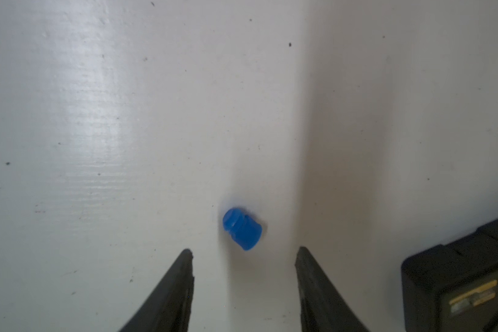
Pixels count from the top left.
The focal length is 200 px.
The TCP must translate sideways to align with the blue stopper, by 0.2 centimetres to the right.
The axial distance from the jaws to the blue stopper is 2.5 centimetres.
